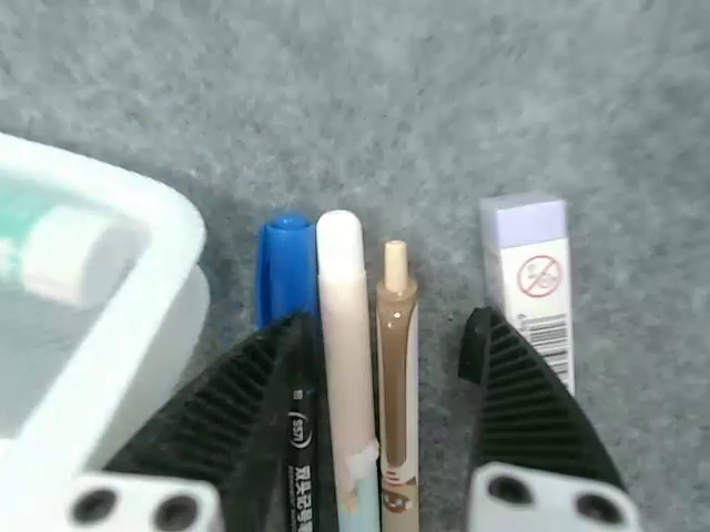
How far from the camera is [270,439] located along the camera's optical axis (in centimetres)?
10.1

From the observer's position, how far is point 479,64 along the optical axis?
0.357ft

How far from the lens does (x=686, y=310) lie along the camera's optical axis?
0.124 m

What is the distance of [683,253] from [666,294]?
1.1cm

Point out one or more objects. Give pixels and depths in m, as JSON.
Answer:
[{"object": "pouch", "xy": [145, 278], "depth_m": 0.092}, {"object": "cream pen", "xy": [342, 300], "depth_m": 0.119}, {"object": "eraser", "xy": [531, 283], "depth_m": 0.113}, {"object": "blue pen", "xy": [283, 272], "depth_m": 0.120}, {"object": "tan pen", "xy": [396, 321], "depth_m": 0.121}]

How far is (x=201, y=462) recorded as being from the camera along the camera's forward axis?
84 mm

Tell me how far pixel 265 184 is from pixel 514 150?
0.187 ft

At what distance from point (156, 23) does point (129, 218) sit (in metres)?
0.042

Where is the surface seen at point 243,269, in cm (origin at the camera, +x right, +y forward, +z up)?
(-2.6, 12.4, -0.2)

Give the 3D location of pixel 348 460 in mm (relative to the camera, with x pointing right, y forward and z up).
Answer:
(0, 131, -52)

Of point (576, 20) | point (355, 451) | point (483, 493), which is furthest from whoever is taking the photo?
point (355, 451)

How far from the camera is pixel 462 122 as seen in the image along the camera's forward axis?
0.112m

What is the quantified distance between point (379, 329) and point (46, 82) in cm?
9.4

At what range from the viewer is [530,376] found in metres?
0.099

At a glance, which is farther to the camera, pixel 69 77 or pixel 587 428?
pixel 69 77

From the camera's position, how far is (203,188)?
0.118 metres

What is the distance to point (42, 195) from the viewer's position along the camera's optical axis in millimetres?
106

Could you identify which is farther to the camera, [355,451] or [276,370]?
[355,451]
